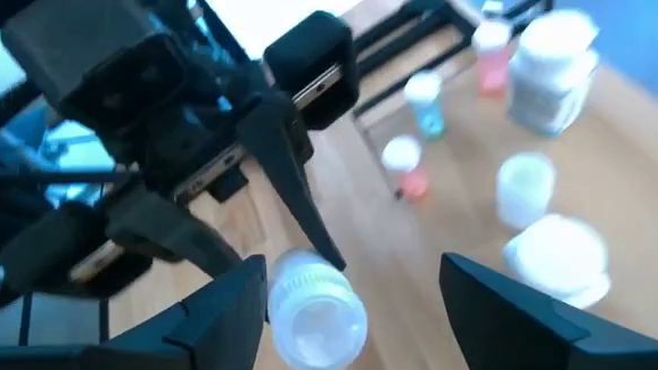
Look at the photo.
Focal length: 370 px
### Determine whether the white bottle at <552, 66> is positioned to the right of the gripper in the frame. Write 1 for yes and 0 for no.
1

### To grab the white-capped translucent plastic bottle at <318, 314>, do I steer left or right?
Left.

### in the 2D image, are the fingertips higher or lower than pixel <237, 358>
Higher.

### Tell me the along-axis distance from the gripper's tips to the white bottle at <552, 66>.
~16.3 centimeters.

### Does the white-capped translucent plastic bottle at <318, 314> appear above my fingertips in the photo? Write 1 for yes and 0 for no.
0.

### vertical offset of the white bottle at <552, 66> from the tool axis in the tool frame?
5.7 centimeters up.

